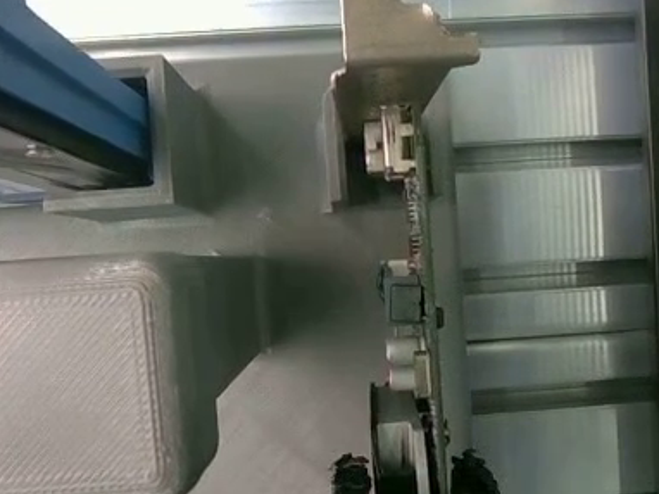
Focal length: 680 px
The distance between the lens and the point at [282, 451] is 22 cm.
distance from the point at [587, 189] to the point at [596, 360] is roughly 6 cm
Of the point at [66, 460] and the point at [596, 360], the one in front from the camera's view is the point at [66, 460].
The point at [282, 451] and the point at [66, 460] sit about 15 cm from each other.
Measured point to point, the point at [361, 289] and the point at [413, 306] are 7 cm apart.
